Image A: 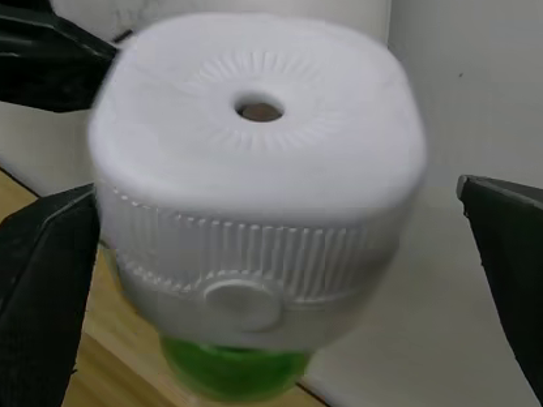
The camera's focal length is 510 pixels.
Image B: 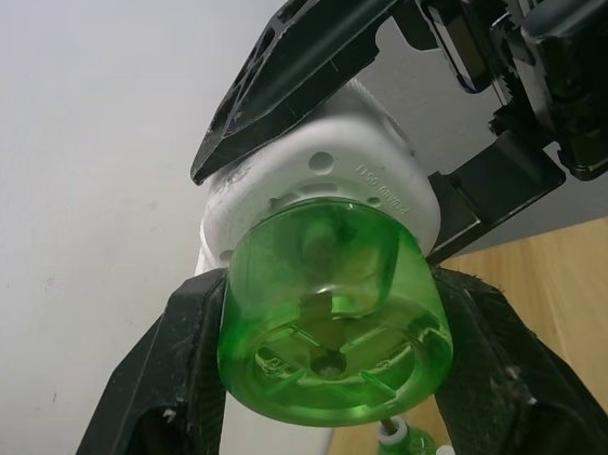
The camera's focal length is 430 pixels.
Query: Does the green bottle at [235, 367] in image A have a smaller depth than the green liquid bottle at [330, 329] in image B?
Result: No.
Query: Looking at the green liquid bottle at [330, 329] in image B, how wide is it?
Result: Approx. 3.9 cm.
